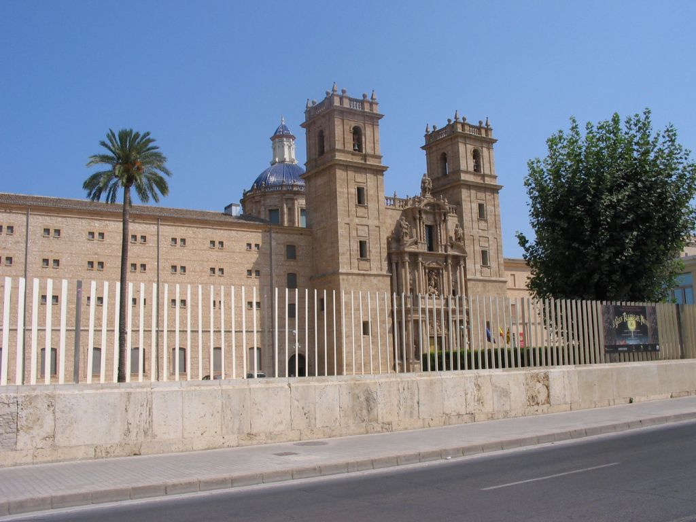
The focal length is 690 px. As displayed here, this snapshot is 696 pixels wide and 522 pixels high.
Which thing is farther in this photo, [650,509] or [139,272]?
[139,272]

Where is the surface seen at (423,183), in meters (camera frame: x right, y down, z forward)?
(5.89, -6.05, 54.31)

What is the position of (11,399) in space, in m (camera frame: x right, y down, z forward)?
(-5.07, 2.08, 10.44)

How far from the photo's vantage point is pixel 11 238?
135 feet

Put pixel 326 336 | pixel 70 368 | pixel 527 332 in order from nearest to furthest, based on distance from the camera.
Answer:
pixel 326 336 → pixel 527 332 → pixel 70 368

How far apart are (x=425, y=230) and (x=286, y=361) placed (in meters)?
40.3

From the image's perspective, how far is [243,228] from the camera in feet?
161

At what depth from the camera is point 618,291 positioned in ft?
84.5

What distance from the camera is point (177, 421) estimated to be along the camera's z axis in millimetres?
11852

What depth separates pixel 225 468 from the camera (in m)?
10.1

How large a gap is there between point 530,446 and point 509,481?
4.19 meters

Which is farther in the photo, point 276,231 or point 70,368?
point 276,231

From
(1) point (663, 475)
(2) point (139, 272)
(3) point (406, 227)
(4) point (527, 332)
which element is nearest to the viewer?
(1) point (663, 475)

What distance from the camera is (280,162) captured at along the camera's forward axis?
7375 cm

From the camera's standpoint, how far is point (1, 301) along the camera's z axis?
12.6m

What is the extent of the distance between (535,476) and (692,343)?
15775mm

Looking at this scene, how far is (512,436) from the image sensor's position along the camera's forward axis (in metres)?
13.3

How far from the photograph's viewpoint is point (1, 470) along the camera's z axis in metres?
10.2

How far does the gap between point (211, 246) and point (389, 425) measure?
35.1 meters

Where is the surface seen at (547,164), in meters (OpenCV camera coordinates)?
(7.84, -3.78, 27.22)

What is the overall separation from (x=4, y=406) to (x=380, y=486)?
5.76m

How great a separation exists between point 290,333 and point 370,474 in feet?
125

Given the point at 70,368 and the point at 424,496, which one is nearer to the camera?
the point at 424,496
